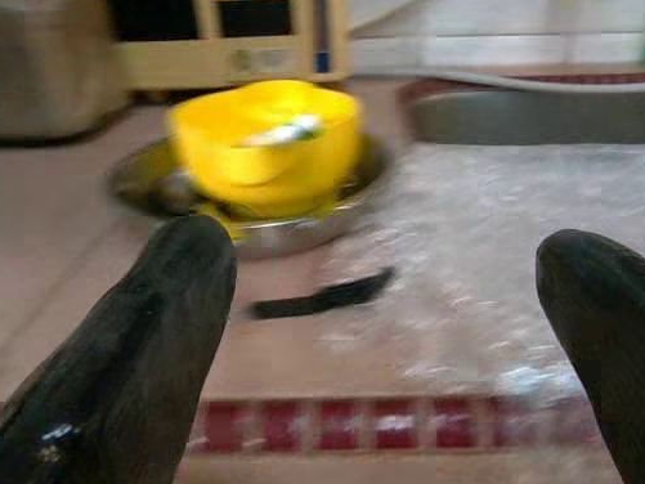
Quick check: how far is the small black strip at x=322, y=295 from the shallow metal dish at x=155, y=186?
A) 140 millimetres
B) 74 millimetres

A

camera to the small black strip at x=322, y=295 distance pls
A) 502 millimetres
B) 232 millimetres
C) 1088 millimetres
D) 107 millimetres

B

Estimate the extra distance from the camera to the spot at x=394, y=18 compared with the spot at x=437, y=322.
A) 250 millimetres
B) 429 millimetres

B

